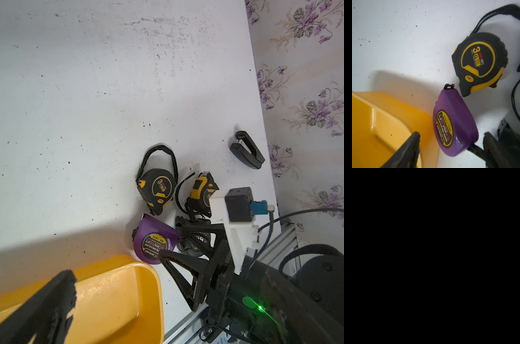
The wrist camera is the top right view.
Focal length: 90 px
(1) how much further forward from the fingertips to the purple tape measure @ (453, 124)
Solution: Still 0.010 metres.
